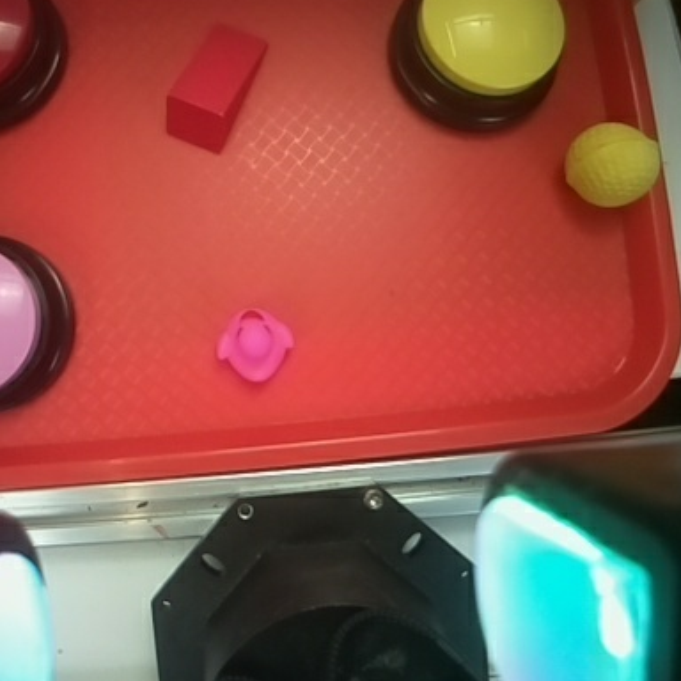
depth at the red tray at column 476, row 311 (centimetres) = 28.8
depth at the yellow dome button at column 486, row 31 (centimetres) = 26.0
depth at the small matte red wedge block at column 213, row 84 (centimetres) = 27.0
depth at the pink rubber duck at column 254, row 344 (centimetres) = 26.6
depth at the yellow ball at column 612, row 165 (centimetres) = 25.5
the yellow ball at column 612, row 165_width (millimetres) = 41
